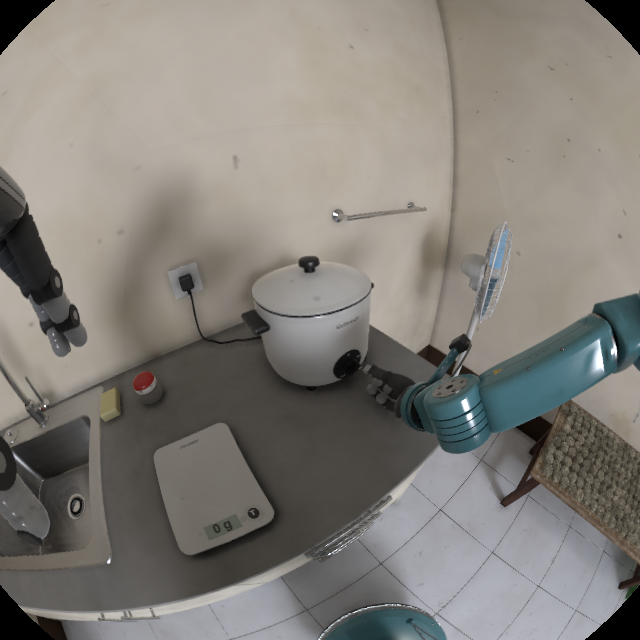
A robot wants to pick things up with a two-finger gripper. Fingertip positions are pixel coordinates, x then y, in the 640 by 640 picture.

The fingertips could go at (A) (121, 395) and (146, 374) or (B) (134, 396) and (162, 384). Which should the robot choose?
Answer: B

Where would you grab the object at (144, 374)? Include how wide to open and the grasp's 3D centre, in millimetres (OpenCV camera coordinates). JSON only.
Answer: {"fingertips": [[135, 397], [160, 378]], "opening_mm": 81, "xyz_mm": [-409, 162, 483]}

